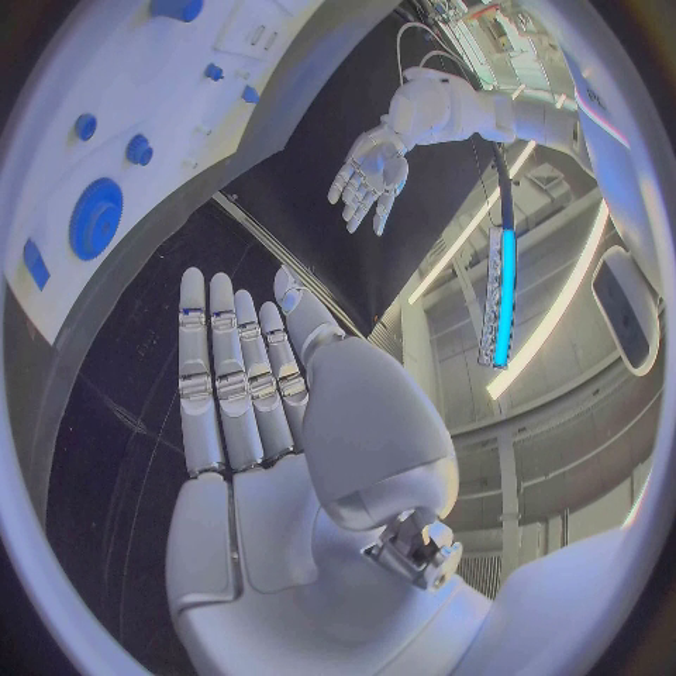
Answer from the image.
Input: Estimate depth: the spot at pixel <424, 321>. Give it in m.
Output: 2.91 meters.
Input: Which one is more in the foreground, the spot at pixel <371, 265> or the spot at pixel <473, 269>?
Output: The spot at pixel <371, 265>.
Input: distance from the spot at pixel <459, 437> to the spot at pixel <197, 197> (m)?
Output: 2.30 meters.
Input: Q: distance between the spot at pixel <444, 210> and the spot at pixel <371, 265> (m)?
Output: 0.66 meters.
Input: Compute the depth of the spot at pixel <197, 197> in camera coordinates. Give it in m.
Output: 0.27 meters.
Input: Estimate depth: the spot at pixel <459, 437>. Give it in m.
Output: 1.59 meters.
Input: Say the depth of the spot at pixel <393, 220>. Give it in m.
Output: 1.11 meters.
